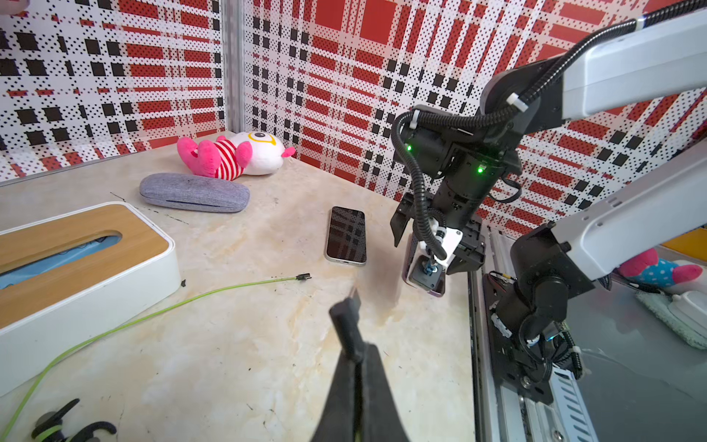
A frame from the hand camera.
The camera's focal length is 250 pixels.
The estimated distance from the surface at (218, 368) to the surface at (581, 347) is 517 millimeters.
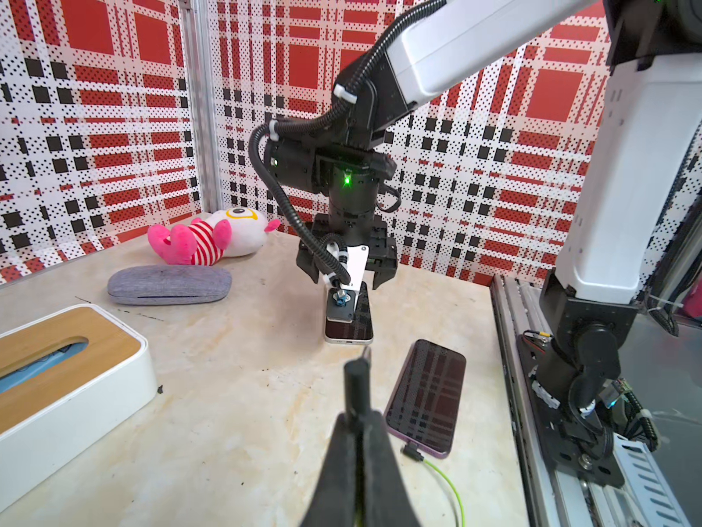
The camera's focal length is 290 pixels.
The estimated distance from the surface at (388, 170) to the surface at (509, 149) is 368 millimeters.
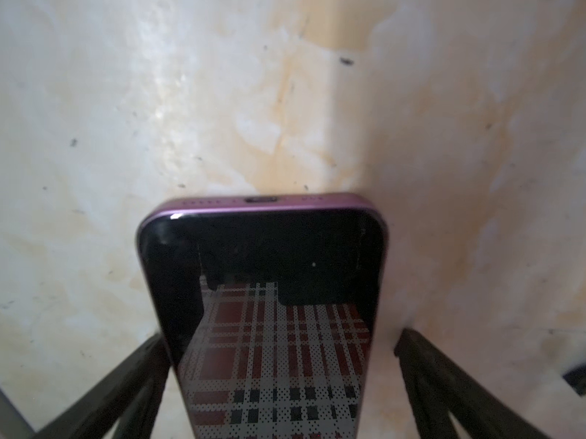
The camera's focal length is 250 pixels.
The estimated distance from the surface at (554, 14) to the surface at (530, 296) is 82 millimeters.
